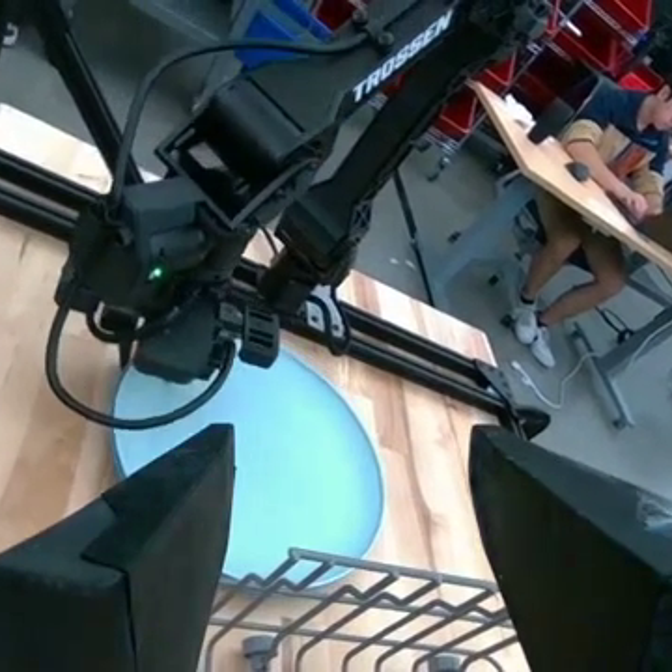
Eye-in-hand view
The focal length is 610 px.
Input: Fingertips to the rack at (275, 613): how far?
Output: about 41.3 cm
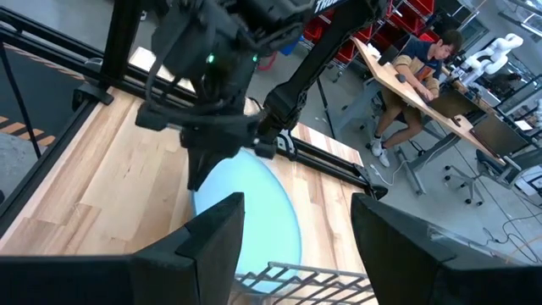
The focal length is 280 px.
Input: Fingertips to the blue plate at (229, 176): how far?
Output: about 39.6 cm
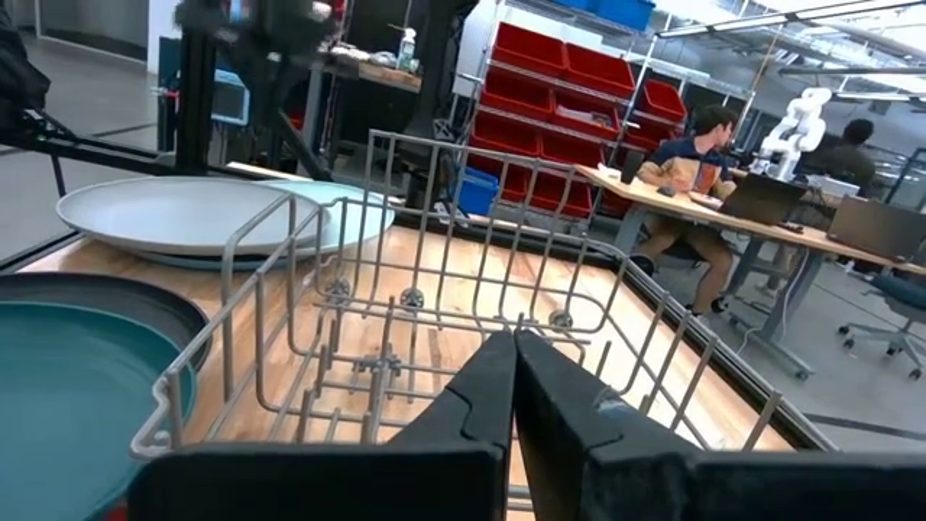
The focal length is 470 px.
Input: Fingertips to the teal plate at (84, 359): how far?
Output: about 28.2 cm
